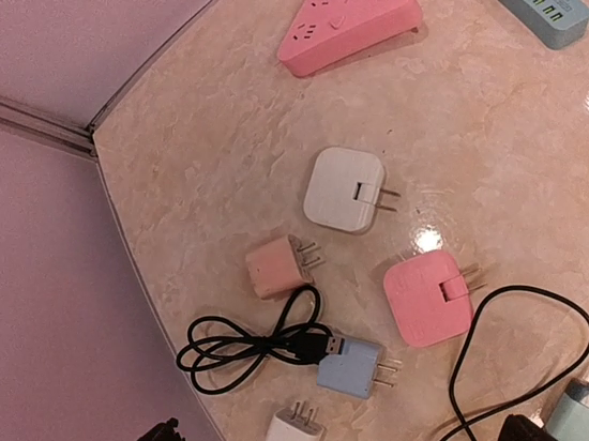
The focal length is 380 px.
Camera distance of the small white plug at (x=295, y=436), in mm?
The estimated depth of the small white plug at (x=295, y=436) from the camera is 284 mm.
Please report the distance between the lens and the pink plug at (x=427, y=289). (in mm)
In this image, the depth of the pink plug at (x=427, y=289) is roughly 270 mm.
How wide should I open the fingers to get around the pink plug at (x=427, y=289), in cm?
The pink plug at (x=427, y=289) is roughly 6 cm across.
